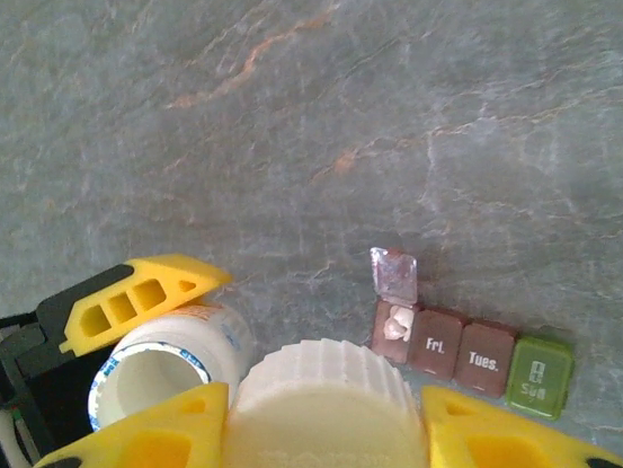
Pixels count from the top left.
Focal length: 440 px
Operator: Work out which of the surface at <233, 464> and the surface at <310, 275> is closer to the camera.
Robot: The surface at <233, 464>
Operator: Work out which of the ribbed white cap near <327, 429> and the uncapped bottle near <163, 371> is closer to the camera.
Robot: The ribbed white cap
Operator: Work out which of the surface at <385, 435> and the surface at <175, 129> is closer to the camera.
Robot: The surface at <385, 435>
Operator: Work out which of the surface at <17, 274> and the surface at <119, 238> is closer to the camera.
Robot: The surface at <119, 238>
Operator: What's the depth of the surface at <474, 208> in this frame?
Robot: 26.2 centimetres
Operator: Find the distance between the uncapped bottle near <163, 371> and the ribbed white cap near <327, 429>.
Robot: 6.7 centimetres
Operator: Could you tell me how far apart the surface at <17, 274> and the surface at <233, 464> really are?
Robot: 60.1 centimetres
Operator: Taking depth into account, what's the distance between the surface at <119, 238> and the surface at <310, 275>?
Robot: 22.5 centimetres
